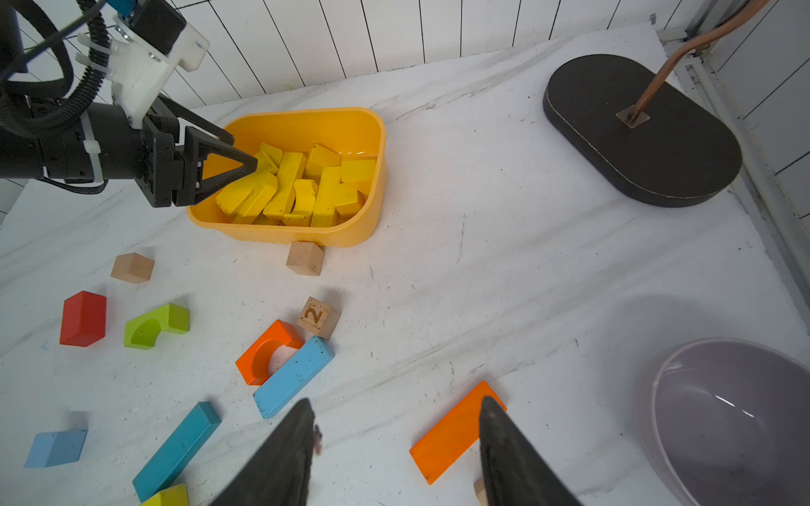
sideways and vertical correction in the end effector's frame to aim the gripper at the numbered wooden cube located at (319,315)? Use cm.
In the gripper's frame, pointing the fingers straight at the numbered wooden cube located at (319,315) calls for a shift of 8.0 centimeters to the left and 10.1 centimeters down.
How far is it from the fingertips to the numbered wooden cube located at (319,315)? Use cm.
The fingertips are 21.8 centimeters from the numbered wooden cube located at (319,315).
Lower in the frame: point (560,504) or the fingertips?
In the frame, point (560,504) appears lower than the fingertips.
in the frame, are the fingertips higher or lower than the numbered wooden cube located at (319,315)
The fingertips are lower in the frame.
